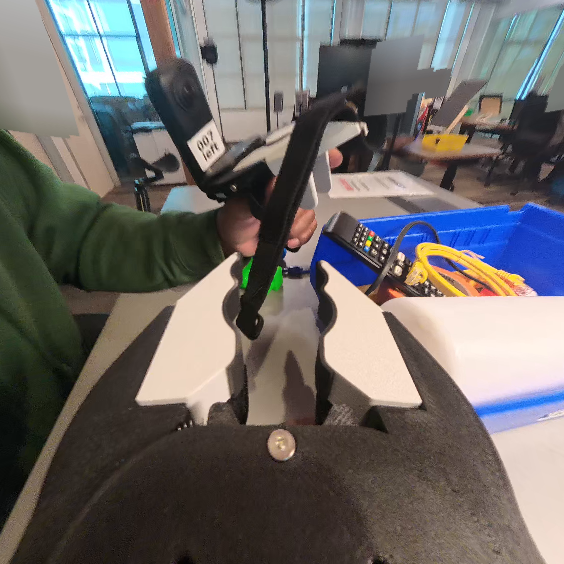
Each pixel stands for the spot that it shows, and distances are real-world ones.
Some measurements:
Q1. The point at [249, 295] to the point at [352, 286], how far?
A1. 6.3 cm

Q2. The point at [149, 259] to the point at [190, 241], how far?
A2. 6.3 cm

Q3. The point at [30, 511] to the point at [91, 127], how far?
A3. 449.9 cm

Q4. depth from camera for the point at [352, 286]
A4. 10.7 cm

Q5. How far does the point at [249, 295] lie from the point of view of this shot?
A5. 14.3 cm

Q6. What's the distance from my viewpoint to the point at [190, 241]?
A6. 29.8 cm

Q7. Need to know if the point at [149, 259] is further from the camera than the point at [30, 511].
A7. yes

